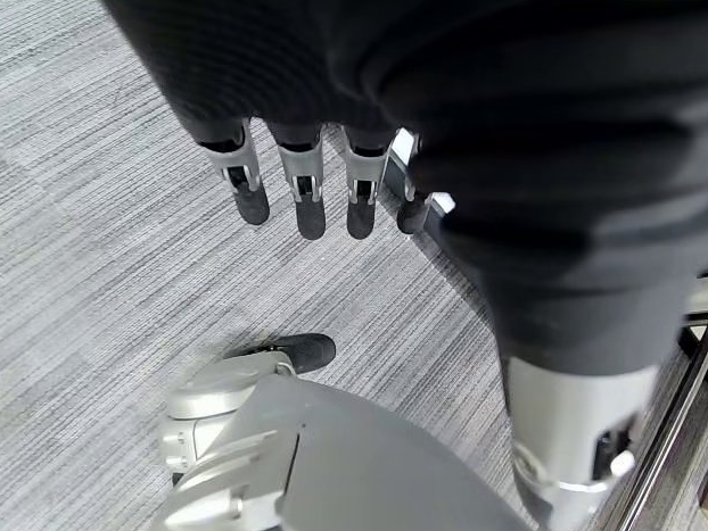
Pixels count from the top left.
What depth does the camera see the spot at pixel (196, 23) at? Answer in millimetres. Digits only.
66

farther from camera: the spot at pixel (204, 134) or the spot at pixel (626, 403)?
spot at pixel (204, 134)

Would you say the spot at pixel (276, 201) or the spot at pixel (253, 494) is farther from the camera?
spot at pixel (276, 201)

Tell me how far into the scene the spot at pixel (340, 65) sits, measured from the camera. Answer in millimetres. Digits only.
63

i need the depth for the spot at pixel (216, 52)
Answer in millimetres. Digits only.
71

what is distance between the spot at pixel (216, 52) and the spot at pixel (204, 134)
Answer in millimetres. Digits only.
47

